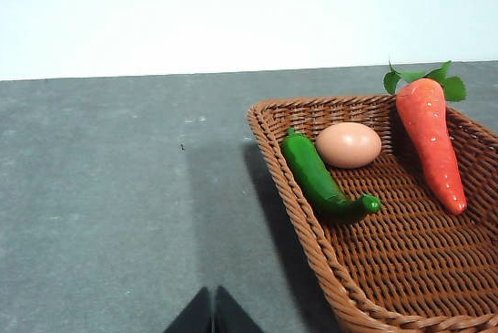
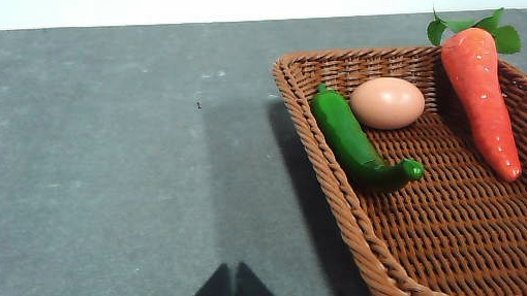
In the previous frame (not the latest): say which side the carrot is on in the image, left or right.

Right

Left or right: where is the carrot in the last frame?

Right

